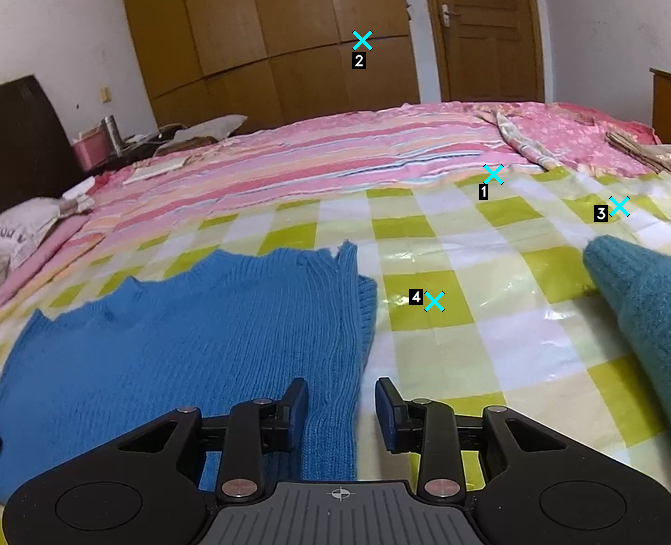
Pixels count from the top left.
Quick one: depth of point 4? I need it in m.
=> 0.23 m
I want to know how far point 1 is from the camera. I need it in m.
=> 0.40 m
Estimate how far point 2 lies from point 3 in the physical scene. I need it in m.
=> 1.86 m
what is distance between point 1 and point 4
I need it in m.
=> 0.27 m
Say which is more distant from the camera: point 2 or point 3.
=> Point 2
